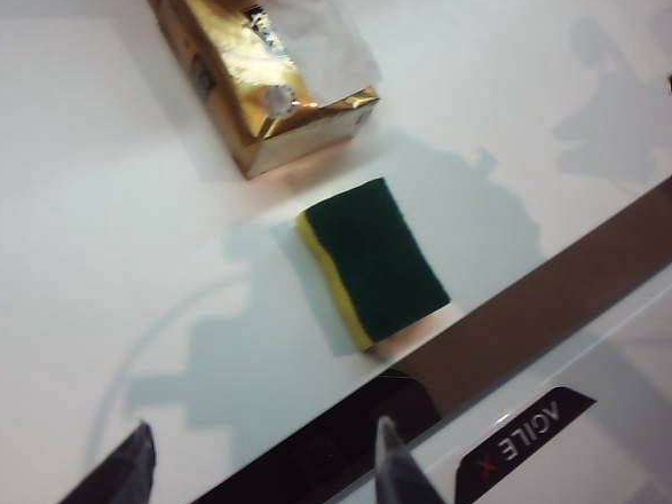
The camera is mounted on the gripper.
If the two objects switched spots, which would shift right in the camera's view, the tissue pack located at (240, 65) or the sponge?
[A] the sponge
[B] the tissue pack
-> [B] the tissue pack
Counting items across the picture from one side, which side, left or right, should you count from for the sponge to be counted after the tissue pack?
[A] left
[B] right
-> [A] left
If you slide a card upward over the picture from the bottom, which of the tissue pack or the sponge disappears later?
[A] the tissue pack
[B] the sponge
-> [A] the tissue pack
